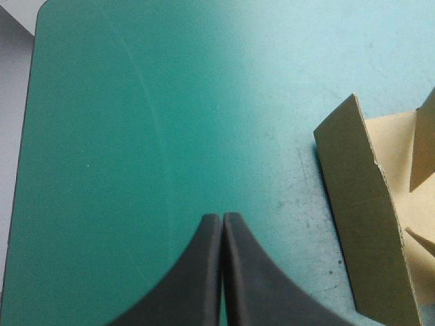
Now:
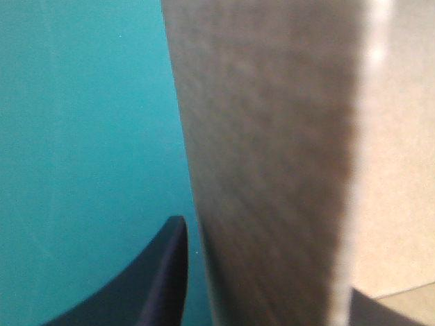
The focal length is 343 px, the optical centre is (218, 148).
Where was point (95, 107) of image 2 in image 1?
[202, 170]
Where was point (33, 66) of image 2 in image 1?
[147, 143]
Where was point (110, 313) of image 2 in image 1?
on the gripper
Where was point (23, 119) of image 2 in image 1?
[142, 186]
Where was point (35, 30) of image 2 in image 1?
[147, 114]
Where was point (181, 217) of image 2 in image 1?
on the gripper
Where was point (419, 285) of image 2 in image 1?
out of view
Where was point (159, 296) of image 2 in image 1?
on the gripper
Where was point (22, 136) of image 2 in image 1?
[142, 201]
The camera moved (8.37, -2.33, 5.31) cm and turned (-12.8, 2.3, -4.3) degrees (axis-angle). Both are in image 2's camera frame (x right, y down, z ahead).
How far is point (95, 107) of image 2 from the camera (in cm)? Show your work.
Same point in image 1: (202, 170)
Lens distortion: small
Without the rotation = (202, 170) rotated by (12.8, -2.3, 4.3) degrees = (189, 91)
Parallax in x = 189 − 95 = 94 px
Pixels from centre = 189 − 218 = -29 px
Depth = (focal length × move right − pixels from centre × move ahead) ÷ parallax = (343 × 8.37 − (-29) × 5.31) ÷ 94 = (2870.91 − (-153.99)) ÷ 94 = 3024.9 ÷ 94 = 32.2 cm
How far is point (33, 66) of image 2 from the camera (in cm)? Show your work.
Same point in image 1: (147, 143)
Lens distortion: small
Without the rotation = (147, 143) rotated by (12.8, -2.3, 4.3) degrees = (134, 58)
Parallax in x = 134 − 33 = 101 px
Pixels from centre = 134 − 218 = -84 px
Depth = (focal length × move right − pixels from centre × move ahead) ÷ parallax = (343 × 8.37 − (-84) × 5.31) ÷ 101 = (2870.91 − (-446.04)) ÷ 101 = 3316.95 ÷ 101 = 32.8 cm
